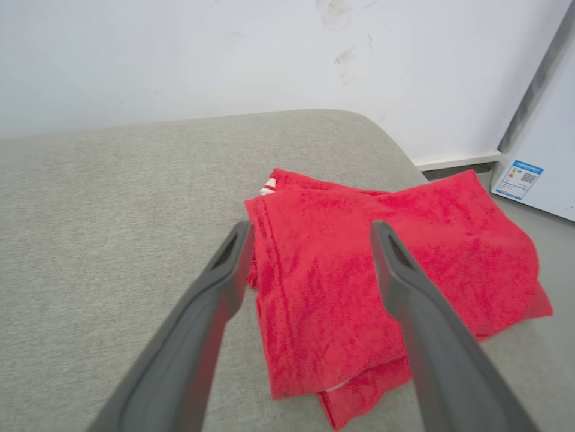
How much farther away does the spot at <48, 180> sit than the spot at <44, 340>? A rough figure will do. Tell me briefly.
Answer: My estimate is 12 cm.
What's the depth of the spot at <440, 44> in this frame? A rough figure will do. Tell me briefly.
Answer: Somewhere near 59 cm.
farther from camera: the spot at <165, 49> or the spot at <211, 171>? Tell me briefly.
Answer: I think the spot at <165, 49>.
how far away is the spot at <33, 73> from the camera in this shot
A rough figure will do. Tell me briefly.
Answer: 51 cm.
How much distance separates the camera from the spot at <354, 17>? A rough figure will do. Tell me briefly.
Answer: About 53 cm.
